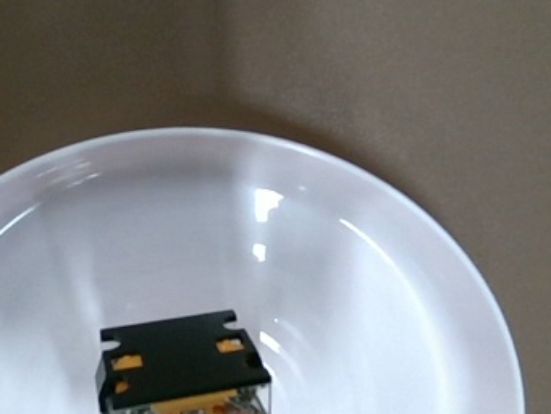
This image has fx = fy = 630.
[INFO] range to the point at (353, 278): 17 cm.
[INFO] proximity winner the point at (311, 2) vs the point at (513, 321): The point at (311, 2).
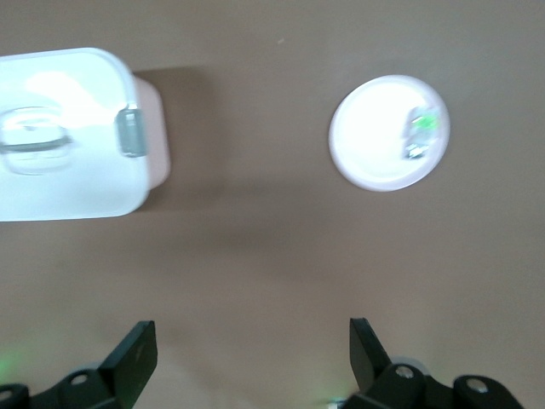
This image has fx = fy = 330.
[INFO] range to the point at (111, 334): 74 cm.
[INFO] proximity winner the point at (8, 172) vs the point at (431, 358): The point at (8, 172).
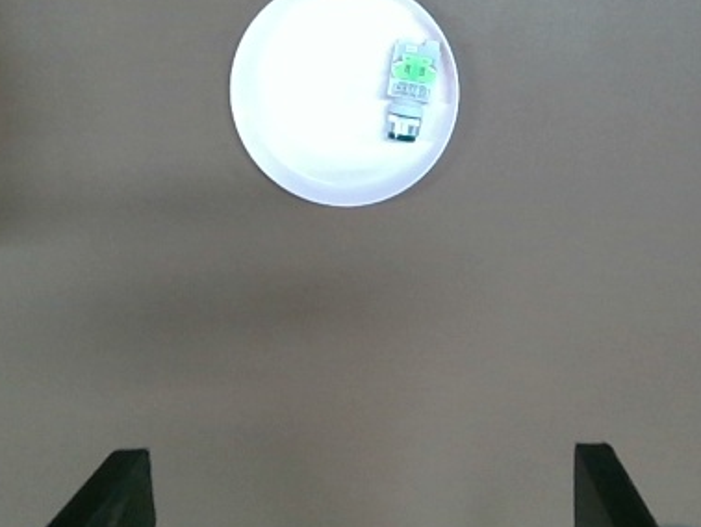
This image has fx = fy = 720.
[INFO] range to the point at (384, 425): 66 cm.
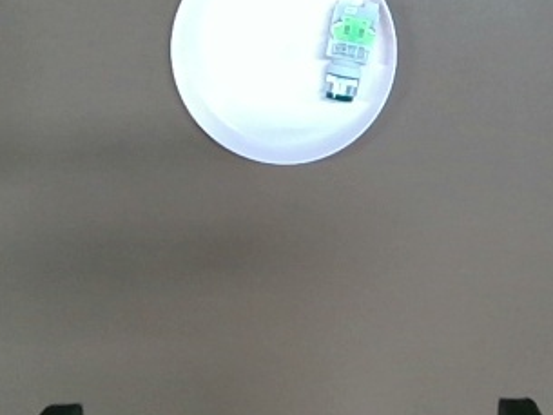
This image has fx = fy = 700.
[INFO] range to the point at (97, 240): 64 cm.
